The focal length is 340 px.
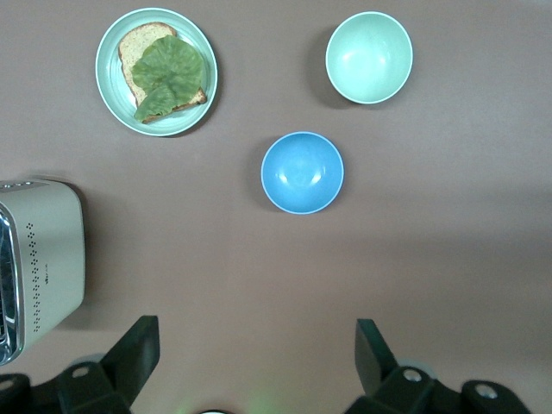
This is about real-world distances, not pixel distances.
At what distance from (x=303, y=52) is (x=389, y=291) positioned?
465mm

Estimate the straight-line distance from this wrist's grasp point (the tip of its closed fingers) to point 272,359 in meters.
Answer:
0.56

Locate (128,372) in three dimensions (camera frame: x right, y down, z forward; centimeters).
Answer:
(-5.5, 5.9, 12.2)

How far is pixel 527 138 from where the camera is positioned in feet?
1.94

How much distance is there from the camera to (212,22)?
1.800 ft

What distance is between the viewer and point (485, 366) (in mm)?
676

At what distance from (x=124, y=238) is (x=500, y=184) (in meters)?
0.70

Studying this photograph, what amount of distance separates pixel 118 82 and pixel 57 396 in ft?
1.85

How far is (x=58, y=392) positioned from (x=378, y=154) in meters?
0.57

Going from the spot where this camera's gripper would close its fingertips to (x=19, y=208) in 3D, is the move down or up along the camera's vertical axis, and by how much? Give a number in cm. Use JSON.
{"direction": "up", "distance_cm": 6.6}

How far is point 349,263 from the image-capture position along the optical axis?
63.2 centimetres

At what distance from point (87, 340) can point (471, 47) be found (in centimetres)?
89.1

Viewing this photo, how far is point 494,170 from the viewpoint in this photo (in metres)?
0.60

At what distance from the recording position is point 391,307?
649mm

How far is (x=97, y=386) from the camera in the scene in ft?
0.32

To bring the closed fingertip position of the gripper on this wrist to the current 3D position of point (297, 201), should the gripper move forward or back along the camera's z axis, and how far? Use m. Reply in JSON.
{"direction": "forward", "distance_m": 0.421}

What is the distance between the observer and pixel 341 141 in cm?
59.1

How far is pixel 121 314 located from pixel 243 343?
24.6cm

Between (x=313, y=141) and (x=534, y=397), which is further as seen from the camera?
(x=534, y=397)

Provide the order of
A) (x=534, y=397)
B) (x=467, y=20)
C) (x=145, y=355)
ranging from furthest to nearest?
(x=534, y=397) → (x=467, y=20) → (x=145, y=355)

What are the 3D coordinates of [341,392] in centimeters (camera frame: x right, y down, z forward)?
(13.1, 37.6, 68.6)

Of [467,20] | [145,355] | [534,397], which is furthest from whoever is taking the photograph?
[534,397]

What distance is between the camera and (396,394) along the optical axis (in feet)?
0.31

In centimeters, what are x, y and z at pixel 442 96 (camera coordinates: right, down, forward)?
(28.3, -19.9, 57.5)

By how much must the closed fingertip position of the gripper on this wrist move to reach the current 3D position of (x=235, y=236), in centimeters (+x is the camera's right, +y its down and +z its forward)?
(-7.1, -1.4, 45.6)

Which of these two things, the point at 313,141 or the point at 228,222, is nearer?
the point at 313,141

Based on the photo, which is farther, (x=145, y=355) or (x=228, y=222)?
(x=228, y=222)
